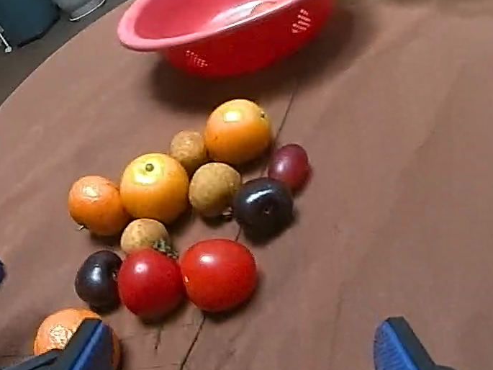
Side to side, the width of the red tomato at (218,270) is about 3.2 cm.
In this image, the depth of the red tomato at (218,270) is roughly 17.9 cm.
